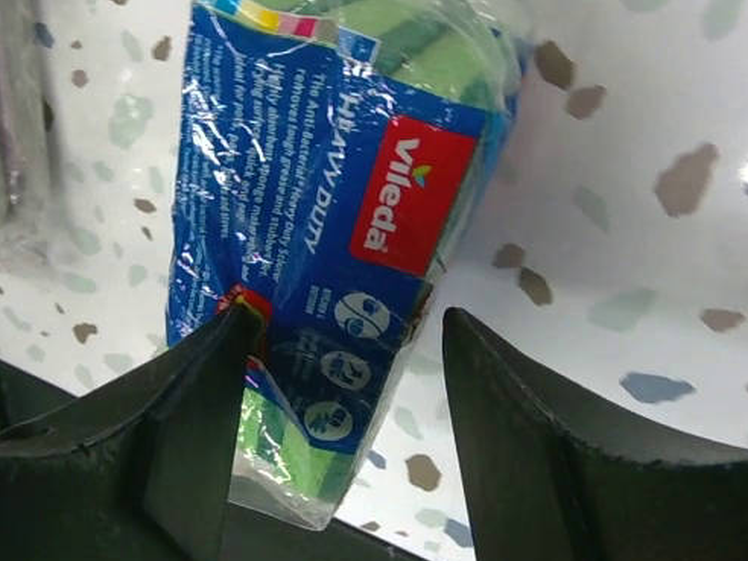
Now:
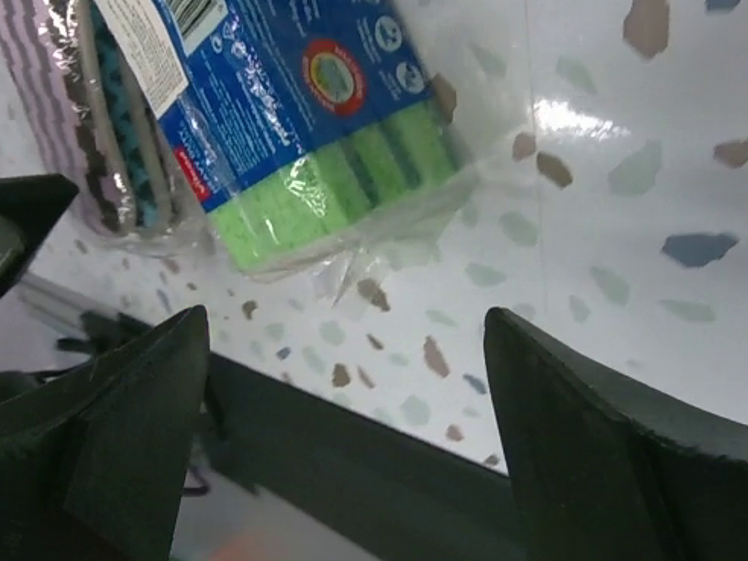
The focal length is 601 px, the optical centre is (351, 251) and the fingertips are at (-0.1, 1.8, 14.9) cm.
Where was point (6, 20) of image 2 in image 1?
out of view
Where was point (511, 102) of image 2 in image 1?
[512, 214]
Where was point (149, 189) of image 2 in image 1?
out of view
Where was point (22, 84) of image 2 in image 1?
out of view
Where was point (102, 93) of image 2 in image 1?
out of view
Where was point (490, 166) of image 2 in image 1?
[464, 265]
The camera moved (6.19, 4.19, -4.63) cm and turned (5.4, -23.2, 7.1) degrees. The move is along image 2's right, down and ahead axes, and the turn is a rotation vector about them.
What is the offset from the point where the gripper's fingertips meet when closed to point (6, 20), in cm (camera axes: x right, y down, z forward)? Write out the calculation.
In image 1: out of view, so can't triangulate
Depth ≈ 28.8 cm
Right of the camera ≈ -16.8 cm
Down from the camera ≈ -11.2 cm
Offset = (right, down, depth) − fingertips = (-16.8, -11.2, 28.8) − (-0.1, 1.8, 14.9) = (-16.7, -13.0, 13.9) cm
Between the fingers? no
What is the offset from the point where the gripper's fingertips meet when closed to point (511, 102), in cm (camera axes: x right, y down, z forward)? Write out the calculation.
In image 1: (512, 214)
Lens distortion: small
With the camera's turn undone = (512, 214) rotated by (-5.4, 23.2, -7.1) degrees = (818, 228)
Shift in x = 818 − 511 = 307 px
Pixels from centre = 818 − 351 = 467 px
Depth = (focal length × move right − pixels from centre × move ahead) ÷ shift = (601 × 6.19 − 467 × (-4.63)) ÷ 307 = (3720.19 − (-2162.21)) ÷ 307 = 5882.4 ÷ 307 = 19.2 cm
Right of the camera = (x − centre x) × depth ÷ focal length = (511 − 351) × 19.2 ÷ 601 = 5.1 cm
Down from the camera = (y − centre y) × depth ÷ focal length = (102 − 251) × 19.2 ÷ 601 = -4.8 cm
Offset = (right, down, depth) − fingertips = (5.1, -4.8, 19.2) − (-0.1, 1.8, 14.9) = (5.2, -6.6, 4.3) cm
Between the fingers? no
